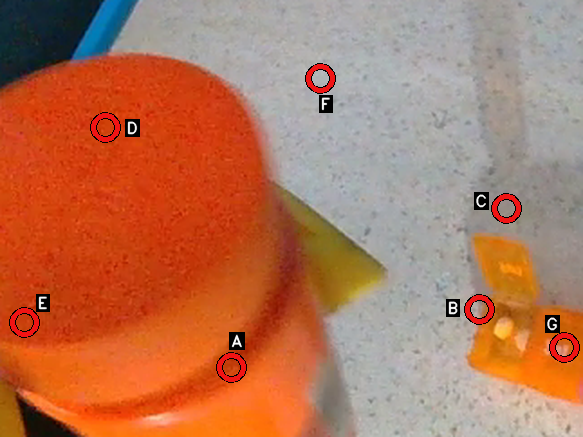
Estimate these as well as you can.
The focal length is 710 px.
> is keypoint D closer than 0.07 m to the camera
no
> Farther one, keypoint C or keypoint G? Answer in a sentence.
It's keypoint C.
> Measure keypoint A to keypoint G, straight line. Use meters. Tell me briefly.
approx 0.264 m
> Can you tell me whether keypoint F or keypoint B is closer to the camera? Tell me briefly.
Keypoint B.
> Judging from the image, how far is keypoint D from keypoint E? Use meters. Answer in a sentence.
That's roughly 0.029 m.
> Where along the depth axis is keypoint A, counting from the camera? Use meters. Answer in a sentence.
I'd say 0.102 m.
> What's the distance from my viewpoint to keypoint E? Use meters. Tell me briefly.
0.085 m, roughly.
